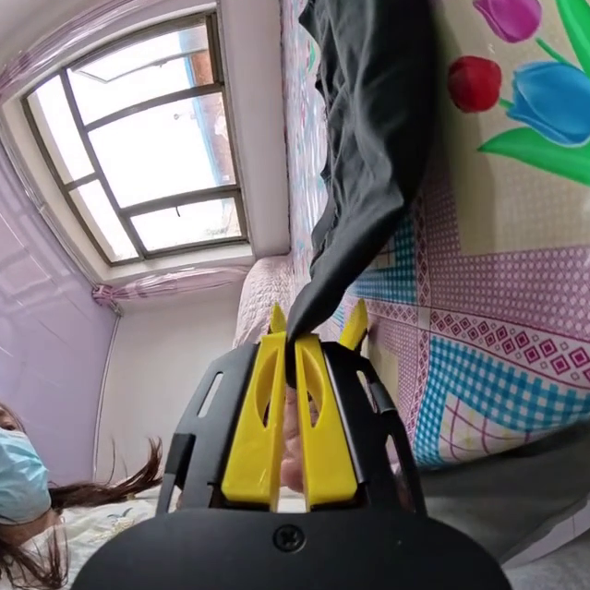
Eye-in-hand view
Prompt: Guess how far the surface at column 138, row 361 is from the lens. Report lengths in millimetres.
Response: 2857

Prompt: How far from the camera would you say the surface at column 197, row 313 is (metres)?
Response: 3.198

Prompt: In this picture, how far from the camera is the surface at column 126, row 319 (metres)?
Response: 3.194

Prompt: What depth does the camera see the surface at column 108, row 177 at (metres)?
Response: 2.178

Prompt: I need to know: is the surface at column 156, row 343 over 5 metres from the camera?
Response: No

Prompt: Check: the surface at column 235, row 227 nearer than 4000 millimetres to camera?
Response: Yes

